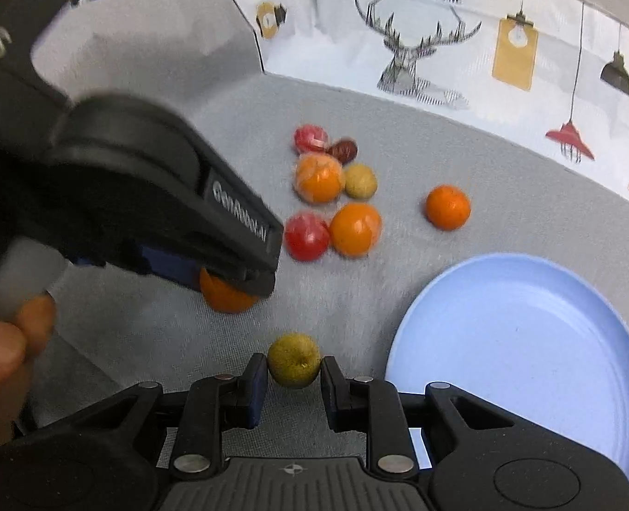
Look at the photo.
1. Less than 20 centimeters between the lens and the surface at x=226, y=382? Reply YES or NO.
YES
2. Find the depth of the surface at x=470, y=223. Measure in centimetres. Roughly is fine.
26 centimeters
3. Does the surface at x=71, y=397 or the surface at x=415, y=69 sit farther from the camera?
the surface at x=415, y=69
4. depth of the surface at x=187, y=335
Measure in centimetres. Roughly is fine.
20 centimeters
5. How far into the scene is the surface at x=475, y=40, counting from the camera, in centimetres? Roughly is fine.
39 centimeters
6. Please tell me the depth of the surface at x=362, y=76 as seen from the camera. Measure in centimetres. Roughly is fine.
43 centimeters
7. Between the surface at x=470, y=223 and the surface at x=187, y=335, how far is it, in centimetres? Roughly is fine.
23 centimeters
